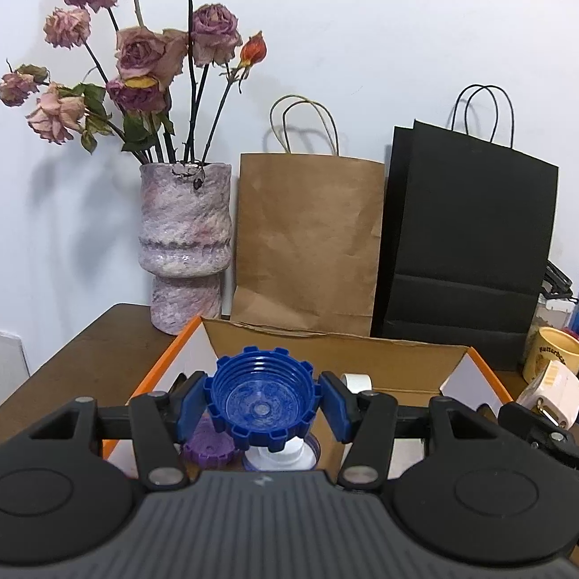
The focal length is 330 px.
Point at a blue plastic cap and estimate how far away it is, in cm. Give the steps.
Pixel: (264, 401)
Edge pixels: (205, 396), (319, 402)
Span in the image = sqrt((319 - 205)**2 + (402 - 396)**2) = 114 px
Physical span ~ 4.8 cm
Distance from the camera = focal length * physical span / span in the image = 330 * 4.8 / 114 = 13.9 cm
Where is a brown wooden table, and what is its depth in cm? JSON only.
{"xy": [88, 348], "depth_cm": 41.5}
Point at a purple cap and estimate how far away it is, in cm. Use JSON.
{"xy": [206, 450], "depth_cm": 25.3}
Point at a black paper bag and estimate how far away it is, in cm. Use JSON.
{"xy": [462, 236], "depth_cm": 37.6}
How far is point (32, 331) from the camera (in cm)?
66.0
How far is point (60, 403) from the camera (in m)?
0.303
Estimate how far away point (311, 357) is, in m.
0.377
